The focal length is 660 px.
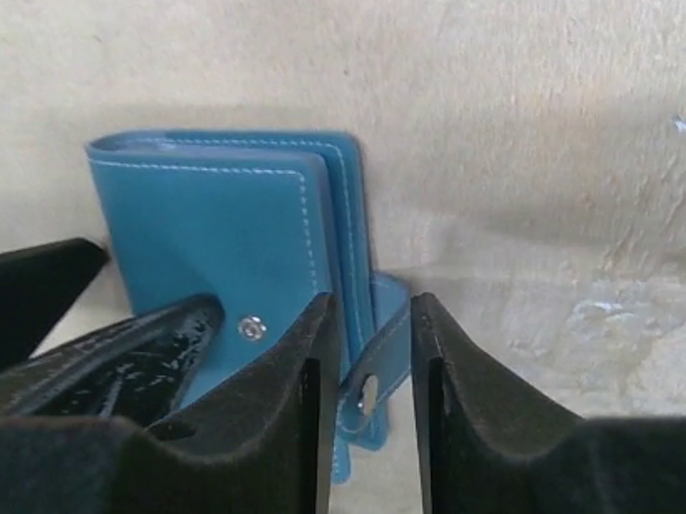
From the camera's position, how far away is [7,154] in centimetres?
22.2

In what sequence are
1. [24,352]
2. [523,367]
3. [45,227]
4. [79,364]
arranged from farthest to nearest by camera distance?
1. [45,227]
2. [24,352]
3. [523,367]
4. [79,364]

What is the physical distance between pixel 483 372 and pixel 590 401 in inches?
3.86

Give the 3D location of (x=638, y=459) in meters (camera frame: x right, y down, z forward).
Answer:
(0.015, 0.010, 0.033)

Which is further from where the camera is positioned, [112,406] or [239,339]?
[239,339]

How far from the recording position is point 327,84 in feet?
0.543

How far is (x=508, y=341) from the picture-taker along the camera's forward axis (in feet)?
0.590

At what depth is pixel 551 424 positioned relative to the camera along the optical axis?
2.96 inches

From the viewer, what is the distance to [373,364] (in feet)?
0.568

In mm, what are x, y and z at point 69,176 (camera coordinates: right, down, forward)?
(-88, -26, 215)

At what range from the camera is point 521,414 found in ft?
0.262

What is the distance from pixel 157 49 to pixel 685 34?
132 mm

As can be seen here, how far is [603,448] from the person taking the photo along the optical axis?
0.110 ft

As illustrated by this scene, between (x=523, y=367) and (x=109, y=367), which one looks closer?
(x=109, y=367)

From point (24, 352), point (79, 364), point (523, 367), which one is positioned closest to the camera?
point (79, 364)

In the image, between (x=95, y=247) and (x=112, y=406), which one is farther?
(x=95, y=247)

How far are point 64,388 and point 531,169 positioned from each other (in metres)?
0.117

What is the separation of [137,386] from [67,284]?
0.062 m

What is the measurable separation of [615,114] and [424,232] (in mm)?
57

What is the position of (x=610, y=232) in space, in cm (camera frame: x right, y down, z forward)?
(6.5, -0.6, 15.5)

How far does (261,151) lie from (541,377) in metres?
0.099

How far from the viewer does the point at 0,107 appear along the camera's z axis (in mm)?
213

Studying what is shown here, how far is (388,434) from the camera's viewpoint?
0.214 metres
